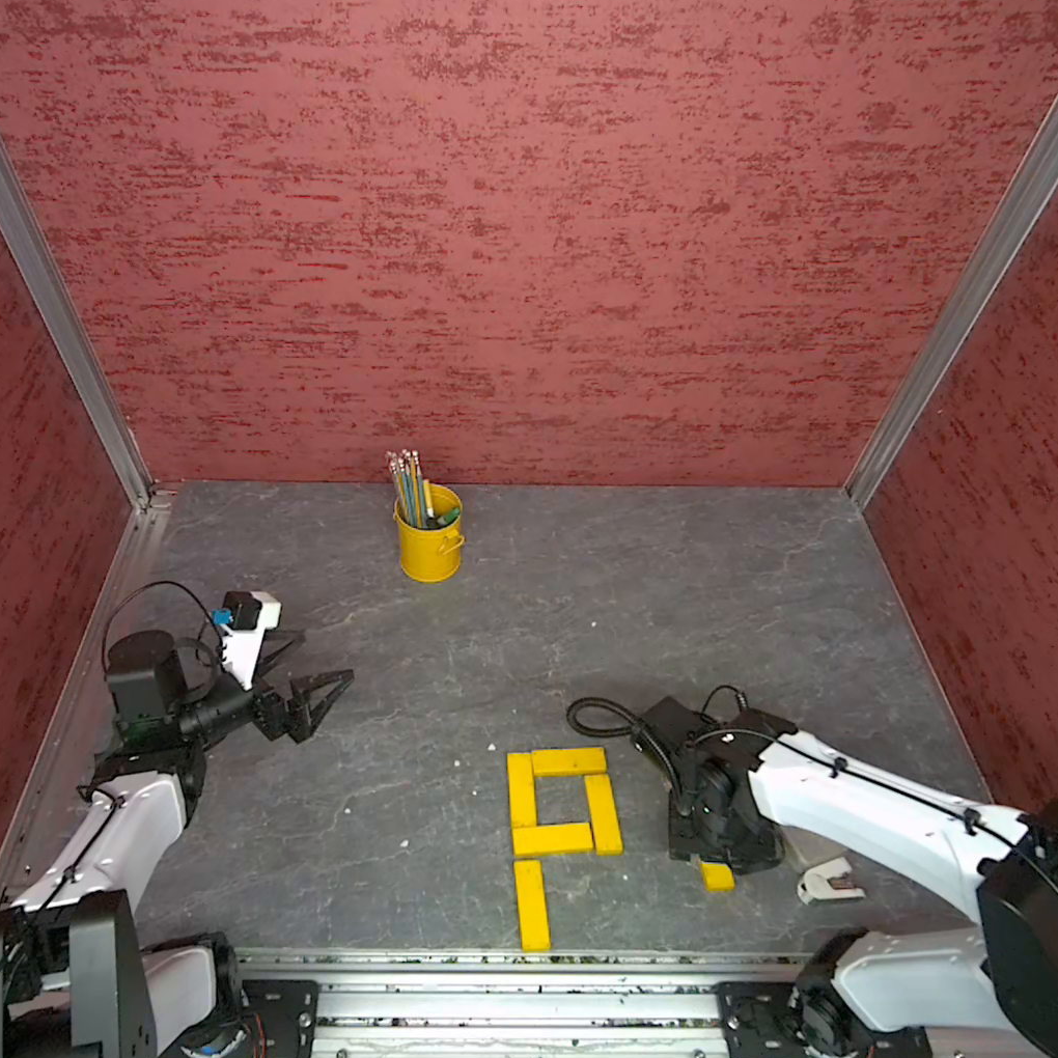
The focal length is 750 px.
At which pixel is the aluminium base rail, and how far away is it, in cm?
(607, 1030), 76.5 cm
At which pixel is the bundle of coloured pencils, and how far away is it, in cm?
(410, 489), 103.9 cm
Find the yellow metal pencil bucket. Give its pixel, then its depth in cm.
(428, 554), 105.9 cm
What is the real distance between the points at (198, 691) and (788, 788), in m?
0.536
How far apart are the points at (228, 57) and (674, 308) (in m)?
0.601
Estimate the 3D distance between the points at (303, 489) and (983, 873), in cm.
102.0
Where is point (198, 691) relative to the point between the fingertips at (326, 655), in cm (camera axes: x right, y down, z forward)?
-10.8, 2.4, -9.1
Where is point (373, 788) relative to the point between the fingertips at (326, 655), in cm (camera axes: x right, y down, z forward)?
4.2, 17.4, 8.7
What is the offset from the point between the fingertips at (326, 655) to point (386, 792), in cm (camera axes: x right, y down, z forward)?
5.7, 17.9, 8.7
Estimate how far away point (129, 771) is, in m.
0.627
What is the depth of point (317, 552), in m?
1.149
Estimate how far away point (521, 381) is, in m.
1.101
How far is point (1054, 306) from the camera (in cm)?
86.8
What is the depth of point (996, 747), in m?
0.957
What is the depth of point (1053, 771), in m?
0.862
